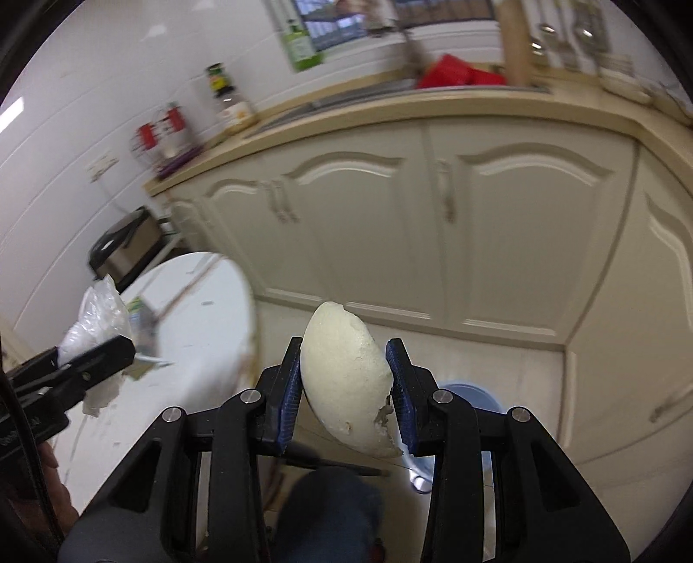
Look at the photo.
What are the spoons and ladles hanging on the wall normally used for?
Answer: Stirring and serving food
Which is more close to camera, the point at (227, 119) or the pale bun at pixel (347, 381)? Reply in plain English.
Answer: The pale bun at pixel (347, 381), I think.
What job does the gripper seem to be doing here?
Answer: It seems to be picking up or moving a pale, rounded food item in a kitchen.
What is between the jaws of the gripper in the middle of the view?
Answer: The gripper is holding a pale, rounded item that looks like a bun.
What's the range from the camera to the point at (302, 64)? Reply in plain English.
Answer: Estimated at 87.3 centimetres.
